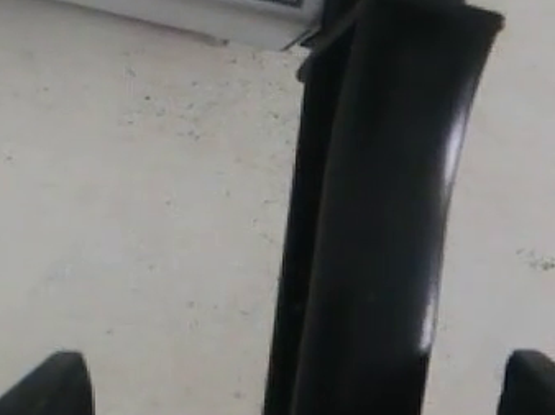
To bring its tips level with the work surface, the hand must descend 2.4 inches.
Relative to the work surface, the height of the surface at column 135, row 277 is 0.0 inches.
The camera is 7.0 inches above the work surface.
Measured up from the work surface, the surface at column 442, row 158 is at 3.1 inches.
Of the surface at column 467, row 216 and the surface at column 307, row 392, the surface at column 307, row 392 is higher.
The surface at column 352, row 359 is 3.2 inches above the work surface.
